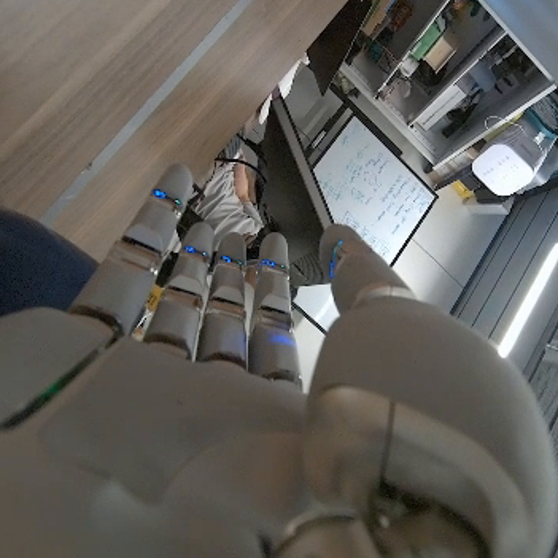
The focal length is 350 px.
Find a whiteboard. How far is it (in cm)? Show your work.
Location: (379, 199)
Opposite edges: (325, 154), (417, 224)
Apparent size = sqrt((417 - 325)^2 + (224 - 154)^2) = 116 px
Physical size: about 75.2 cm
Depth = focal length * physical size / apparent size = 350 * 75.2 / 116 = 226.9 cm
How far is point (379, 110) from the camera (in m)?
2.51
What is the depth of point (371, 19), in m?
2.00
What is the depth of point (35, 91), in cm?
19.1
